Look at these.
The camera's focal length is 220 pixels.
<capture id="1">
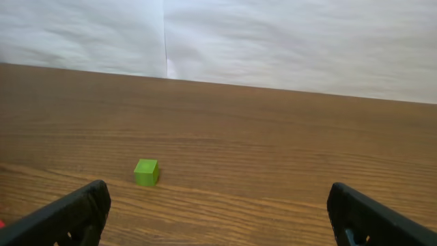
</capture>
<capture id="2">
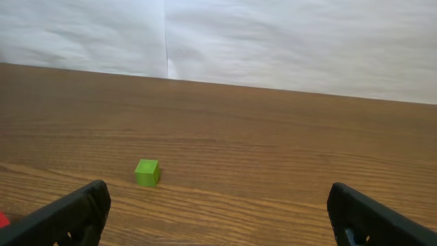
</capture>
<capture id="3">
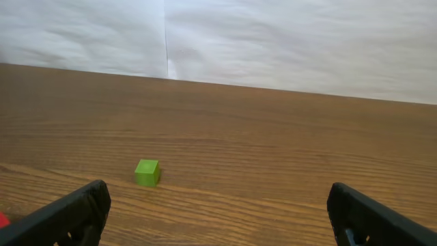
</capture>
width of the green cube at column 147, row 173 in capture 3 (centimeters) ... 3
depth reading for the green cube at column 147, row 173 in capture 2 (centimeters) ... 30
